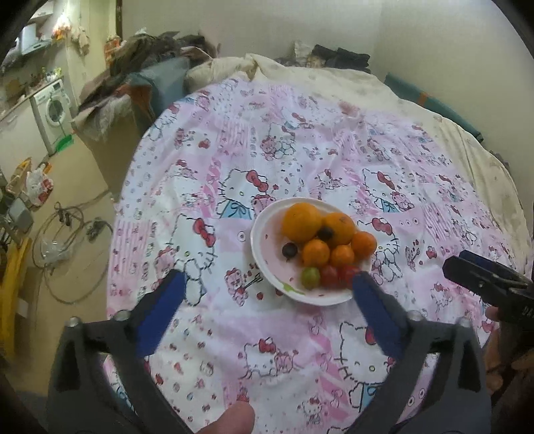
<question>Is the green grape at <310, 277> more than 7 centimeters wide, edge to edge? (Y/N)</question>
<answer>N.</answer>
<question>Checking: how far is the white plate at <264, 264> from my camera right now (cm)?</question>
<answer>~27.6 centimeters.</answer>
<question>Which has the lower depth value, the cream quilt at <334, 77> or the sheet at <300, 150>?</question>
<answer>The sheet.</answer>
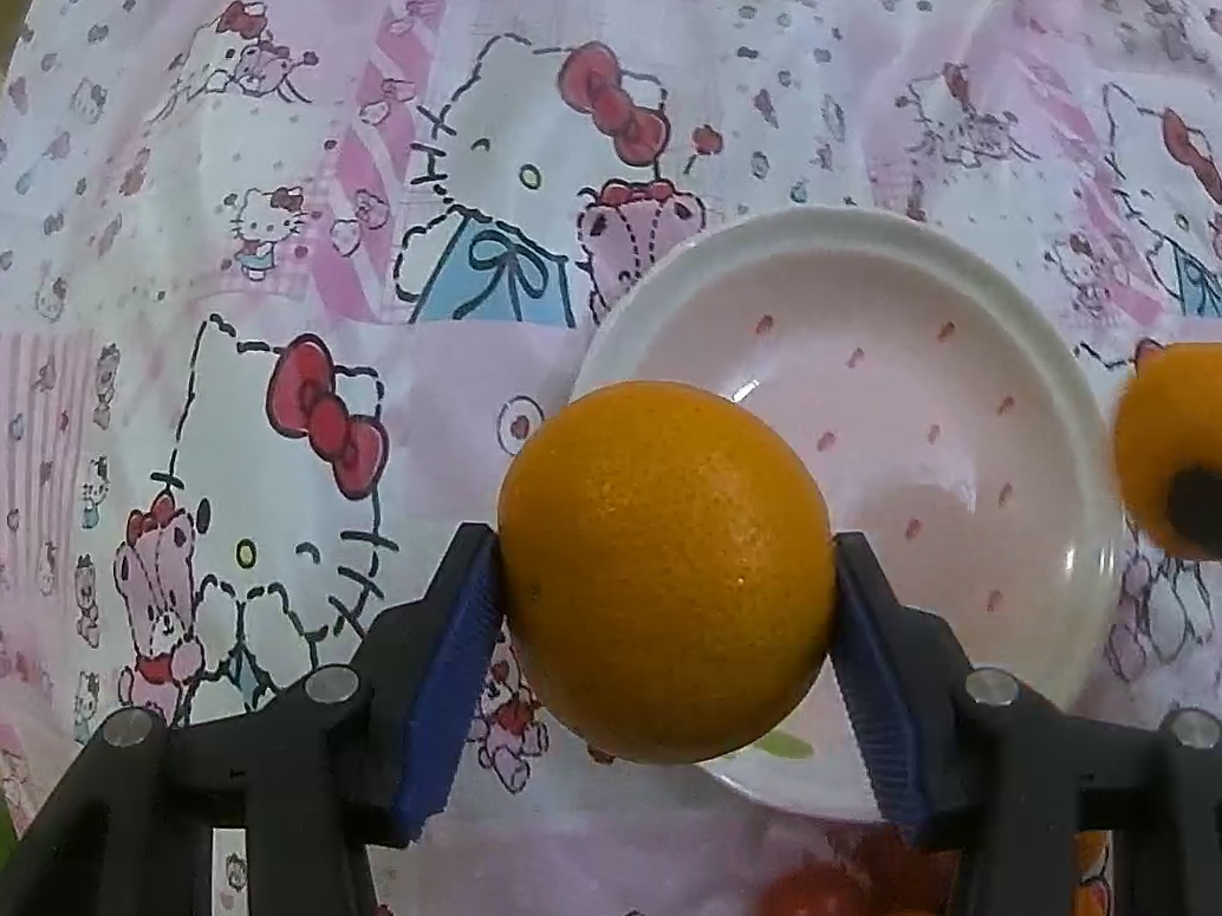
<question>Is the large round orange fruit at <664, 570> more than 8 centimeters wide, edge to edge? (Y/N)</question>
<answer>N.</answer>
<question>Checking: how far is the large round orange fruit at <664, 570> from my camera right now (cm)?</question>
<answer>~9.3 centimeters.</answer>
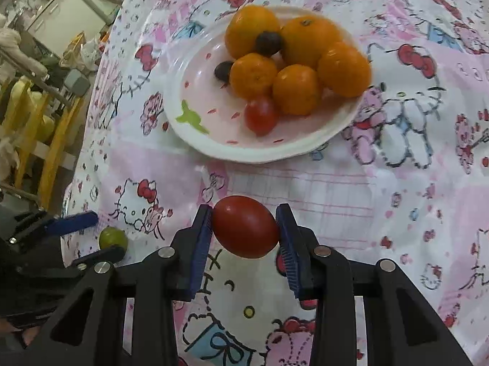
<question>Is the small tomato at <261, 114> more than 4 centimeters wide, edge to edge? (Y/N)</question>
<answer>N.</answer>
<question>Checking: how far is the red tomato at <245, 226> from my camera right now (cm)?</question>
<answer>~10.5 centimeters.</answer>
